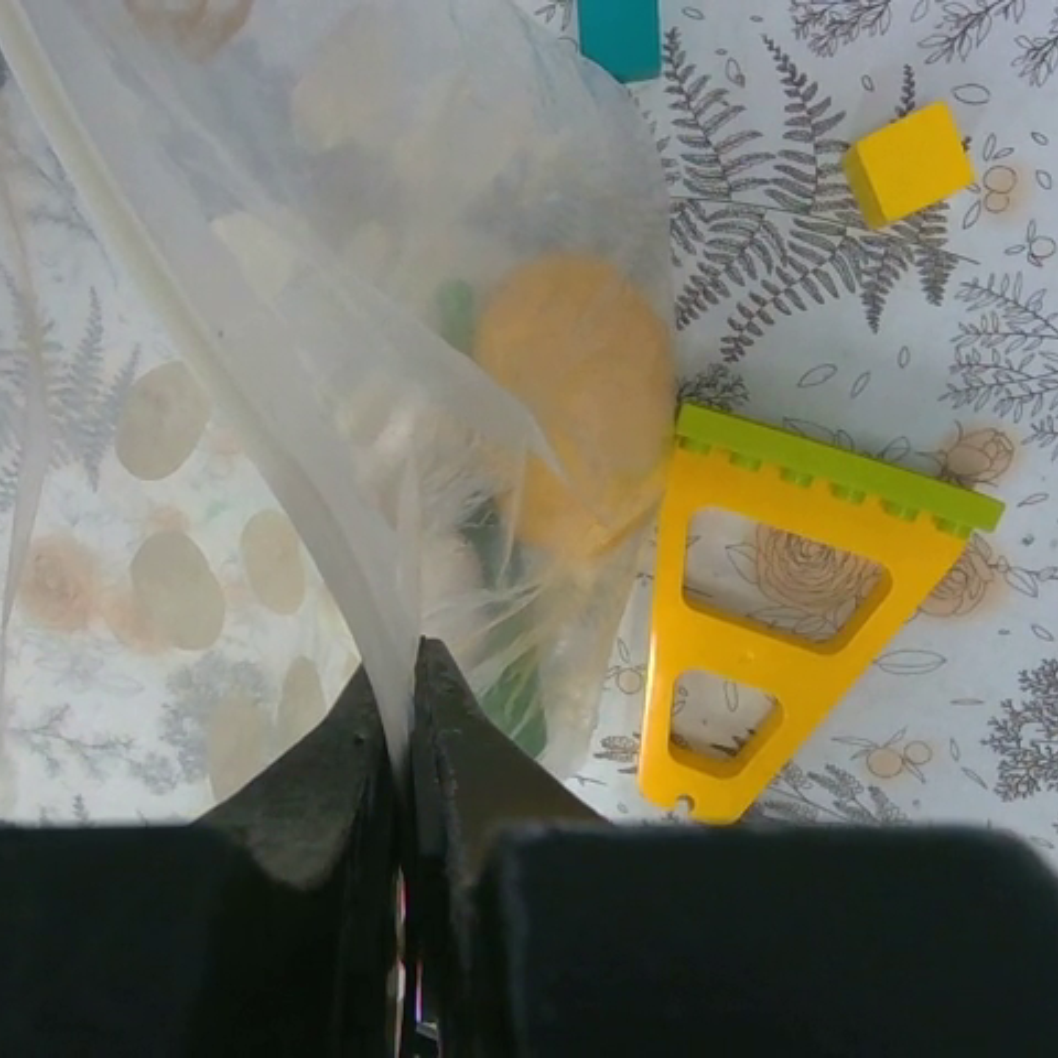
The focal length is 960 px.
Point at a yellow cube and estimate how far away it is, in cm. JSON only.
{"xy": [909, 170], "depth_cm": 26.9}
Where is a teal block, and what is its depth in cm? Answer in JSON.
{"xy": [616, 45], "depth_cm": 29.5}
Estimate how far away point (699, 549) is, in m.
0.325
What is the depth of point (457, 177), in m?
0.308
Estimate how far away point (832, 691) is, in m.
0.313
